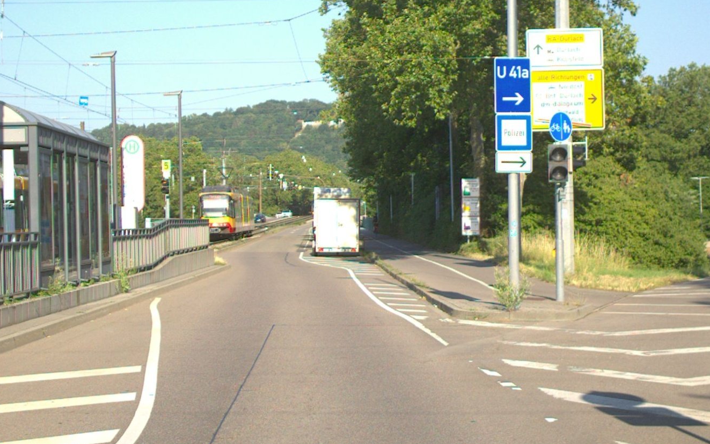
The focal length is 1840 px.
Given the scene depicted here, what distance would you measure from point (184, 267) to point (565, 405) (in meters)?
30.0

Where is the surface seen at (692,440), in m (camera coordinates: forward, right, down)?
(14.11, 2.58, 1.66)

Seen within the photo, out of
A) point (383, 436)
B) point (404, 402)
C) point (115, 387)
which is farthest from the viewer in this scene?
point (115, 387)

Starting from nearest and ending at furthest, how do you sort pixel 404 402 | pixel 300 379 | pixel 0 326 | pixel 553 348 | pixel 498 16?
pixel 404 402 → pixel 300 379 → pixel 0 326 → pixel 553 348 → pixel 498 16

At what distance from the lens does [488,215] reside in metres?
74.1

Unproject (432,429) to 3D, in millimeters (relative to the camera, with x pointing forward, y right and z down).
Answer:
(14822, 626, 1661)

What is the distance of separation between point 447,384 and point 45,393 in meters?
4.21

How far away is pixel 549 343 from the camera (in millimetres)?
26086

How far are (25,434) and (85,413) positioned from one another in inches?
64.8

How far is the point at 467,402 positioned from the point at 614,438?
2.99 meters

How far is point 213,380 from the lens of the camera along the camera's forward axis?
19.6 metres

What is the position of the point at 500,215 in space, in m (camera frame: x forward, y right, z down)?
(74.51, 5.89, -0.25)

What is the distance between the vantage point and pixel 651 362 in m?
22.2

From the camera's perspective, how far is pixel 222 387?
734 inches

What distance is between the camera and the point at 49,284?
2693 cm

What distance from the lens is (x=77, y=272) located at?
28.9m

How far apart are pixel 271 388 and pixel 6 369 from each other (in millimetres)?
3603

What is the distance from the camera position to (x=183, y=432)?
14718mm

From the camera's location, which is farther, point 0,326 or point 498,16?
point 498,16

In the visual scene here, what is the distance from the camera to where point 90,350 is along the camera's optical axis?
23958 mm

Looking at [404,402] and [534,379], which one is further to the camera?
[534,379]

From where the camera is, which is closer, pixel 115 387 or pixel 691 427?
pixel 691 427

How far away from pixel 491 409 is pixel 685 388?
10.8ft
